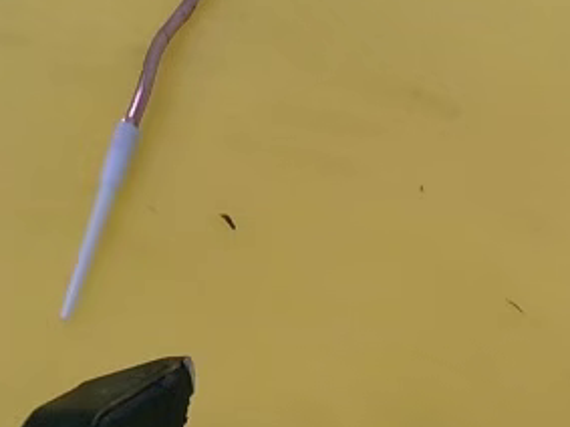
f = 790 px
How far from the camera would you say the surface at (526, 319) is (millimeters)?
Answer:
168 millimeters
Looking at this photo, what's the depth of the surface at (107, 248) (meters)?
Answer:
0.168 meters
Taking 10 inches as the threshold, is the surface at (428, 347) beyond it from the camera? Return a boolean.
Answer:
false
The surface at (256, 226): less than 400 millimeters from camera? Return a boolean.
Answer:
true
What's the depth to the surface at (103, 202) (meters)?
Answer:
0.172 meters
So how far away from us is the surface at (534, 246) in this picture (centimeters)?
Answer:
17.7 centimeters
